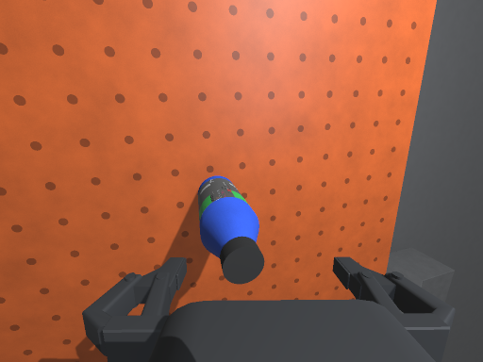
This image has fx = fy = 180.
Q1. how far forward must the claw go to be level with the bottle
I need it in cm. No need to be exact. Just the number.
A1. 3

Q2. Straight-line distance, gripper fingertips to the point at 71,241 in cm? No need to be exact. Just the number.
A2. 27

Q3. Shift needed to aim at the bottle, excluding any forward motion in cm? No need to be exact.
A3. left by 2, then up by 1

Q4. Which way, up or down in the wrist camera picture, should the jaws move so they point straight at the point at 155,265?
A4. down

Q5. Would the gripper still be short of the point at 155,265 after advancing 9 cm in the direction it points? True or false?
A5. True.

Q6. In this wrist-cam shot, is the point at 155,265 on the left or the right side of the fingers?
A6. left

